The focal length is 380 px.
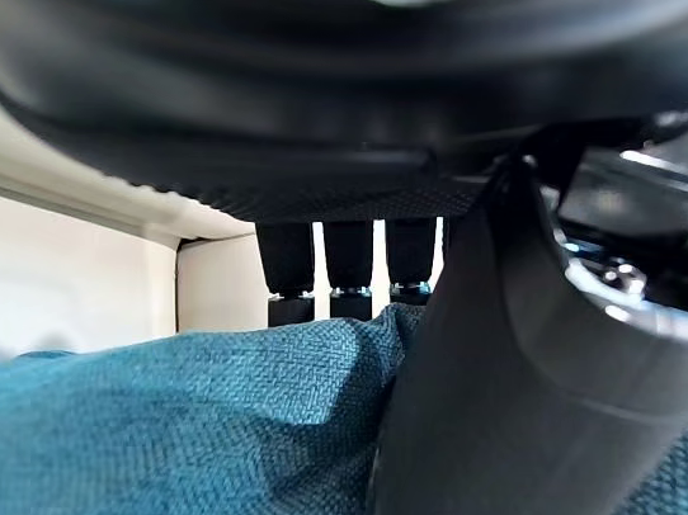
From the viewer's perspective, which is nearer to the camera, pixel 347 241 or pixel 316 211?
pixel 316 211

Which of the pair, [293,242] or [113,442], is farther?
[293,242]

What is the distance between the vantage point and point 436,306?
74mm

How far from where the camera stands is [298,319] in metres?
0.151

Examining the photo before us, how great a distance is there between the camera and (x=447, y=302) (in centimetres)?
7.0

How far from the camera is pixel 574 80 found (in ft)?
0.157

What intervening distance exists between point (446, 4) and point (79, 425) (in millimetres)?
115

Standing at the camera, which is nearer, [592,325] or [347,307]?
[592,325]

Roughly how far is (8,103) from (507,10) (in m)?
0.076

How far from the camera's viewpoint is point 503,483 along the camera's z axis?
0.062 m

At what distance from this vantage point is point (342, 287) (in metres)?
0.152

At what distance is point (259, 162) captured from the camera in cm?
6.5

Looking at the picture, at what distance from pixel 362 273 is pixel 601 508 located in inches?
4.04

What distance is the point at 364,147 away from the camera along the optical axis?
6.0 cm

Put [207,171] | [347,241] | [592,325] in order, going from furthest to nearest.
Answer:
[347,241]
[207,171]
[592,325]

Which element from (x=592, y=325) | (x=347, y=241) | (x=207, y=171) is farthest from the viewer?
(x=347, y=241)

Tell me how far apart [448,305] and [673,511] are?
0.156ft

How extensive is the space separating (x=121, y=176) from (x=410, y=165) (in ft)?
0.173

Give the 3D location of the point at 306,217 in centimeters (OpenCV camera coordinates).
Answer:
(-0.8, -0.9, 8.8)

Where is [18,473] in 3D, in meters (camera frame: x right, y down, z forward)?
(-0.077, 0.051, 0.096)

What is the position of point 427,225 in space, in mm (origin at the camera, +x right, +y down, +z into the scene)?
(30, -12, 134)

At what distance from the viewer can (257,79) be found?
5.4 cm
